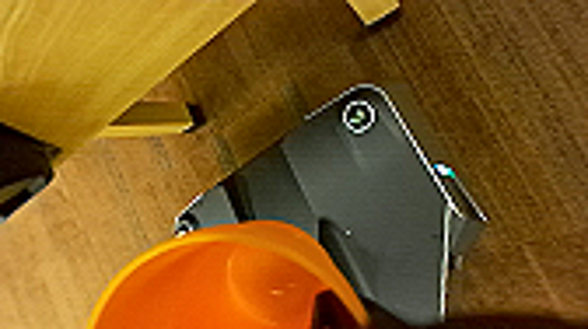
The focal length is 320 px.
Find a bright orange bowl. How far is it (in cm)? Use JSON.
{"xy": [232, 281], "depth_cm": 15.7}
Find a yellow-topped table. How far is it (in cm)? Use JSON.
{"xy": [96, 61], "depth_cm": 20.2}
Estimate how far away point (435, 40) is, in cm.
72.0
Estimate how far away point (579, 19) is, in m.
0.607
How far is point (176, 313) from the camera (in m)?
0.142
